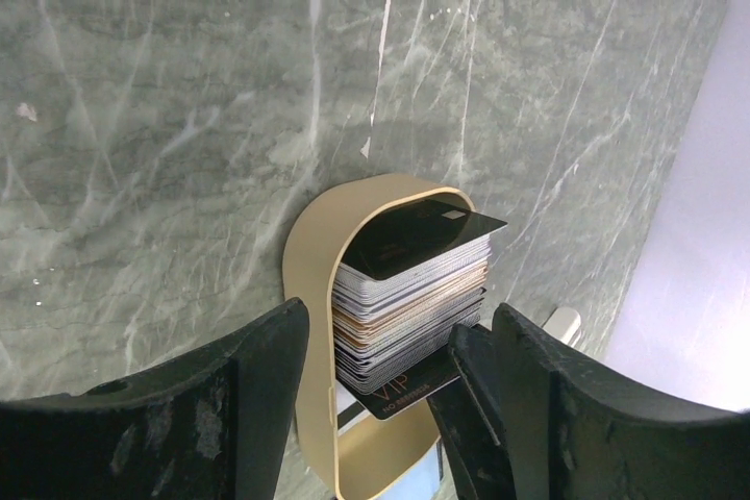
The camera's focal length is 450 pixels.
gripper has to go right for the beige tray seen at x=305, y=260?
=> no
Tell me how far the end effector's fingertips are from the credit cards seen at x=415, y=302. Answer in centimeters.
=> roughly 4.3 centimeters
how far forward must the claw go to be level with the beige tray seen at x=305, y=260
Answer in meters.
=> roughly 0.038 meters
